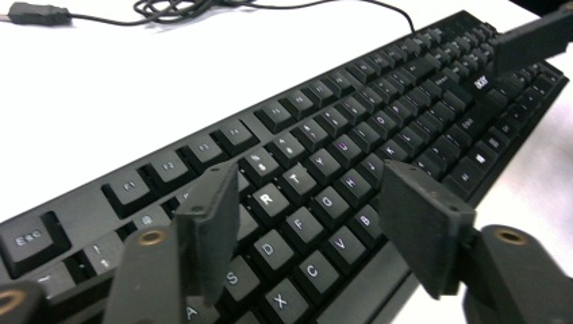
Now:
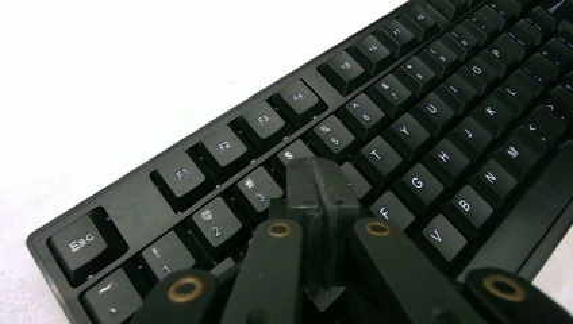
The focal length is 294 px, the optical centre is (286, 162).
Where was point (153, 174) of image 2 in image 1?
[104, 187]
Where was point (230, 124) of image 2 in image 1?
[177, 151]
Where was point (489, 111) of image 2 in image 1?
[389, 150]
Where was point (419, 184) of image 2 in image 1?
[329, 202]
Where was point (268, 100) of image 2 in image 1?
[211, 134]
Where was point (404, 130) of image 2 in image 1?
[320, 161]
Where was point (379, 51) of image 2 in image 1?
[304, 103]
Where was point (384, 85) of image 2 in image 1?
[306, 127]
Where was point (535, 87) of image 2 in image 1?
[425, 135]
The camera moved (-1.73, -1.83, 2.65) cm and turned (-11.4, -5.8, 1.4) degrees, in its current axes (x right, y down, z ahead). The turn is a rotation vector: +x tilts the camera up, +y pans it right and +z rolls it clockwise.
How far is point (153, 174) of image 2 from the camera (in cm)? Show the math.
Same point in image 1: (104, 187)
Lens distortion: small
With the camera's turn undone = (104, 187) rotated by (11.4, 5.8, -1.4) degrees = (143, 132)
Shift in y = 132 - 174 = -42 px
Pixels from centre = 132 - 162 = -30 px
Depth = (focal length * move down - pixels from centre * move ahead) / shift = (294 * (-1.83) - (-30) * 2.65) / (-42) = (-538.02 - (-79.5)) / (-42) = -458.52 / (-42) = 10.9 cm
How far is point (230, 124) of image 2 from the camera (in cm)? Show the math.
Same point in image 1: (177, 151)
Lens distortion: small
With the camera's turn undone = (177, 151) rotated by (11.4, 5.8, -1.4) degrees = (206, 95)
Shift in y = 95 - 124 = -29 px
Pixels from centre = 95 - 162 = -67 px
Depth = (focal length * move down - pixels from centre * move ahead) / shift = (294 * (-1.83) - (-67) * 2.65) / (-29) = (-538.02 - (-177.55)) / (-29) = -360.47 / (-29) = 12.4 cm
